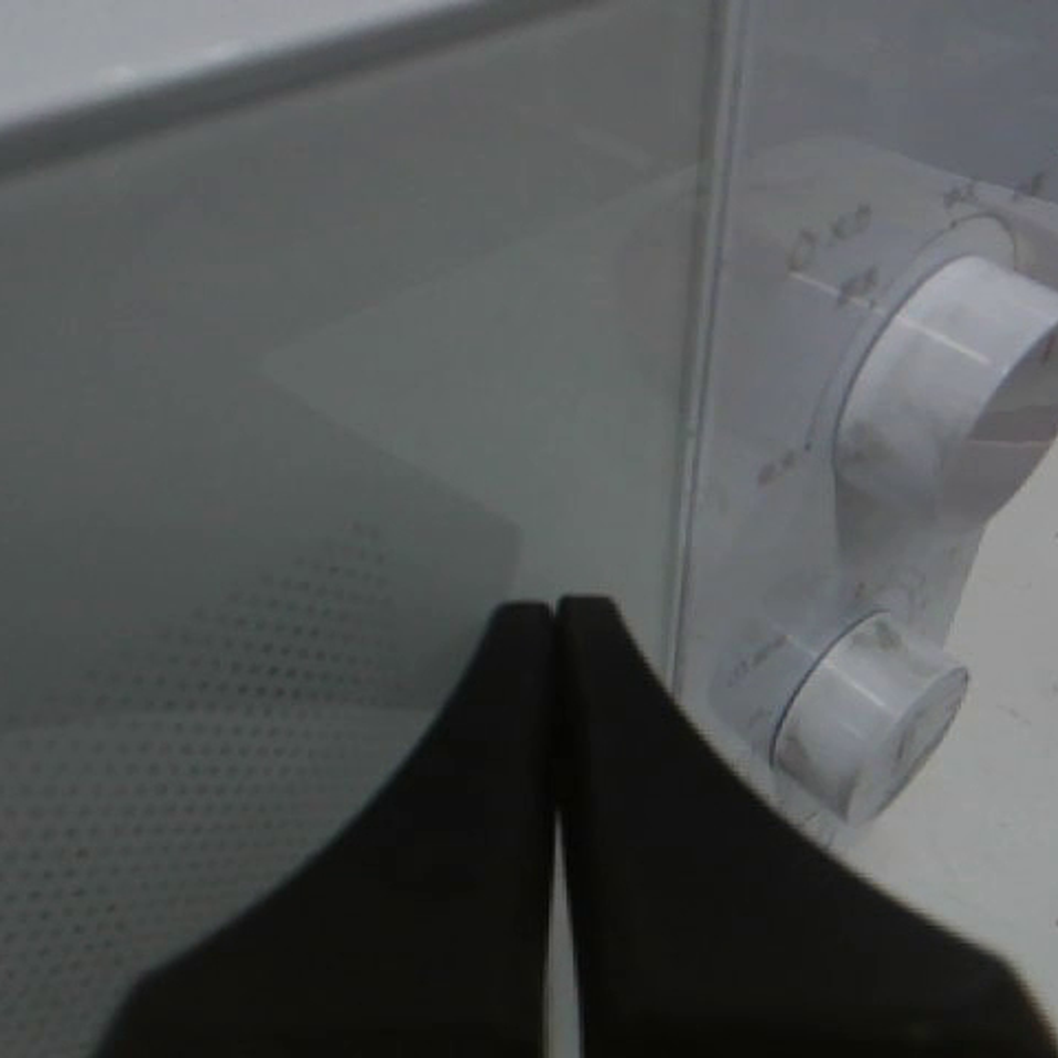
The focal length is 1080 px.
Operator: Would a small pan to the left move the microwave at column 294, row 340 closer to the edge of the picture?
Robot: no
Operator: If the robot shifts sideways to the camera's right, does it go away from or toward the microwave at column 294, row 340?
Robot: away from
